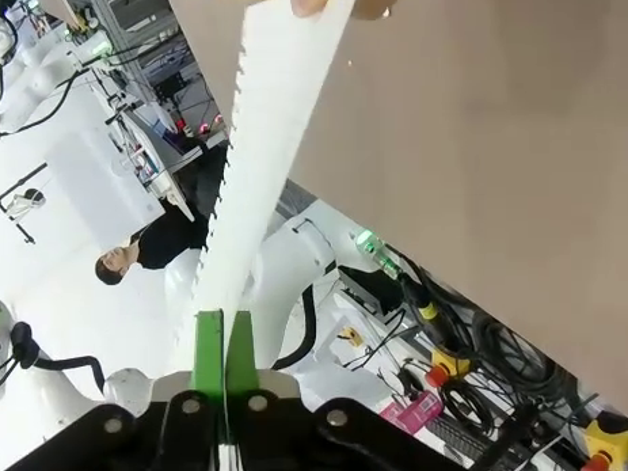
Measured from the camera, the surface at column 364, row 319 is 120.4 cm away.
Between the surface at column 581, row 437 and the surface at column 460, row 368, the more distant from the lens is the surface at column 460, row 368.
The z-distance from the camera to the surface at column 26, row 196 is 240.9 cm.
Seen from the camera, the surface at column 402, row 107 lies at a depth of 40.0 cm.
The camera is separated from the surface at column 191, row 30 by 67.6 cm.
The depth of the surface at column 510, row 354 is 79.3 cm.
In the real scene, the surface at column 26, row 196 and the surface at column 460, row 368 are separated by 244.6 cm, point to point.
